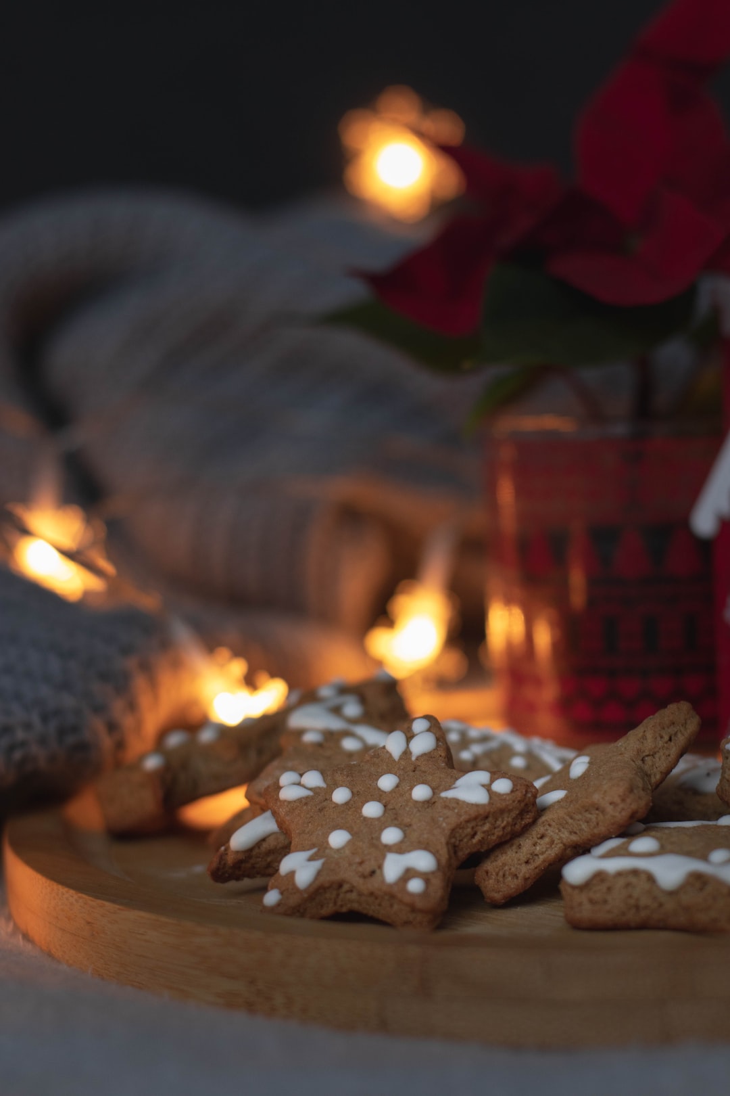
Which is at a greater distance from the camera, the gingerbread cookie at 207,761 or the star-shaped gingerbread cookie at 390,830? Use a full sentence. Of the gingerbread cookie at 207,761 and the star-shaped gingerbread cookie at 390,830, the more distant from the viewpoint is the gingerbread cookie.
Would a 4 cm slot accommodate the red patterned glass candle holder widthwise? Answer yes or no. no
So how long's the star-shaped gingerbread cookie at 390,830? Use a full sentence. Along its longest axis, the star-shaped gingerbread cookie at 390,830 measures 6.1 cm.
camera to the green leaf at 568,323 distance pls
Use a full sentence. The distance from the camera to the green leaf at 568,323 is 46.2 cm.
